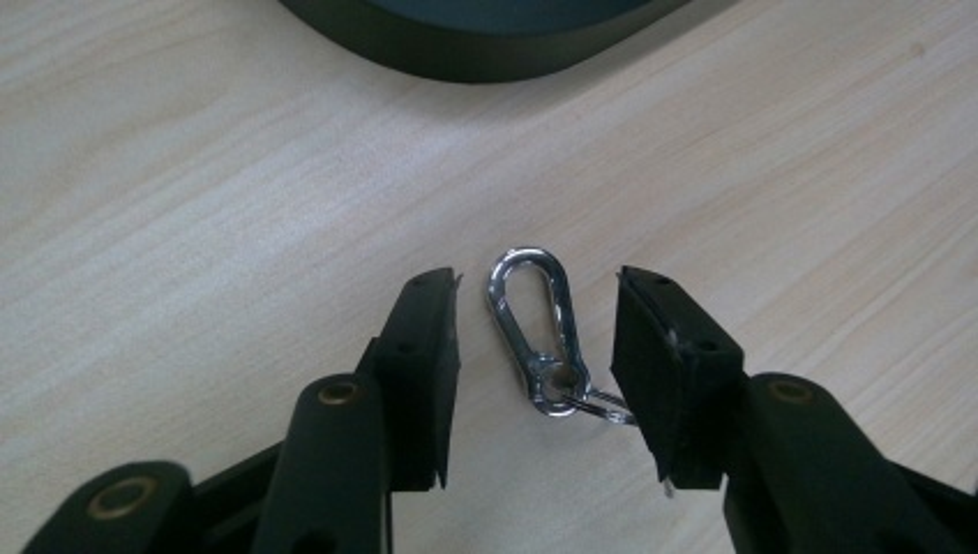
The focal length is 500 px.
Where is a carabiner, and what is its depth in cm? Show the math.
Location: (559, 388)
Edge pixels: (507, 252), (582, 410)
Span in pixels = sqrt((582 - 507)^2 + (410 - 252)^2) = 175 px
Actual span: about 5.1 cm
Depth = focal length * actual span / span in pixels = 500 * 5.1 / 175 = 14.6 cm
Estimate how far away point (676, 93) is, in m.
0.157
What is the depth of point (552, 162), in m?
0.147
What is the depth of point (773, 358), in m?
0.162
